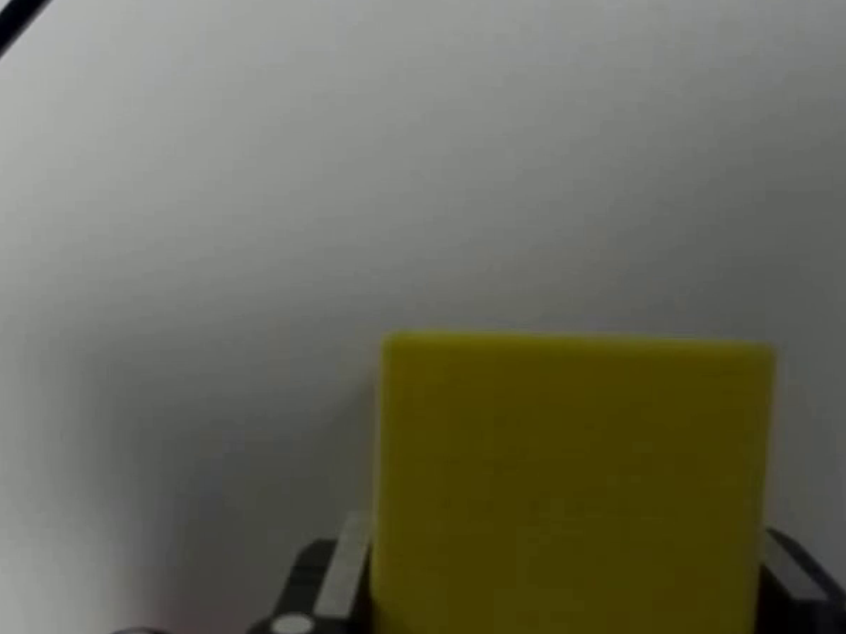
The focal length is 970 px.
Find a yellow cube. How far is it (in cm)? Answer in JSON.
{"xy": [572, 528], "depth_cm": 13.6}
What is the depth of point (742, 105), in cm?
21.1
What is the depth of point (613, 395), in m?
0.133
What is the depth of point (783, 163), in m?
0.213
